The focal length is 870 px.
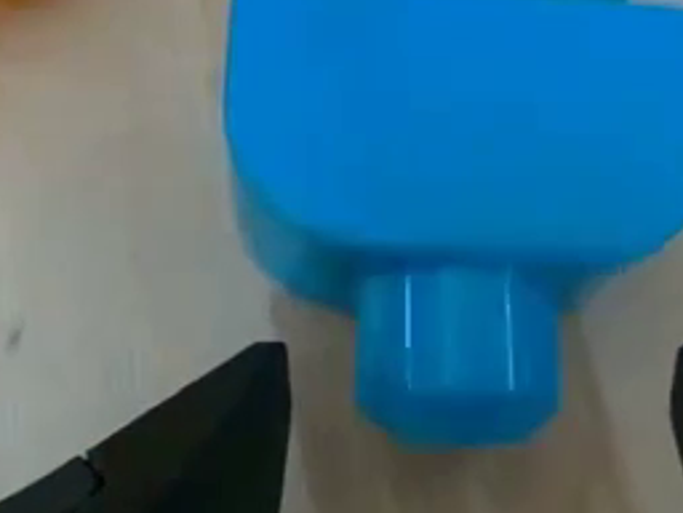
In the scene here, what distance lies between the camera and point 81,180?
133 mm

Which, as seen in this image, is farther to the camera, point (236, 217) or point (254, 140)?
point (236, 217)

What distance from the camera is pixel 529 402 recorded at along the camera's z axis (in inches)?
4.10

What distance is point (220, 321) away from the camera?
0.422ft

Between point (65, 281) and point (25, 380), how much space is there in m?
0.01

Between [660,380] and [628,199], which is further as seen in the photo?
[660,380]

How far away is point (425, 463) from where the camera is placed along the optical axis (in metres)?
0.12

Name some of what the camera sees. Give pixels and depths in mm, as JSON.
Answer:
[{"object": "blue block", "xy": [462, 150], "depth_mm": 105}]

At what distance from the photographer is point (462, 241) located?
102mm

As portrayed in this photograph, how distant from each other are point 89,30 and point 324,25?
0.05 meters

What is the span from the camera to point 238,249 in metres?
0.13

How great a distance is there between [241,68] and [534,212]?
4.0 centimetres

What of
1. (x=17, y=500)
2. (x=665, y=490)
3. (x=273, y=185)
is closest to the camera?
(x=17, y=500)

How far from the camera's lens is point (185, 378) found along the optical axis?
4.96 inches

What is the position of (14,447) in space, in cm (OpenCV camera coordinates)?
(-4.4, 2.6, 12.2)

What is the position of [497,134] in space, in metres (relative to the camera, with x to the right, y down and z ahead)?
(0.019, -0.015, 0.106)

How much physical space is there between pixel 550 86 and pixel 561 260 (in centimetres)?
2.3

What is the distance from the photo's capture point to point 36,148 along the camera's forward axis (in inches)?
5.27
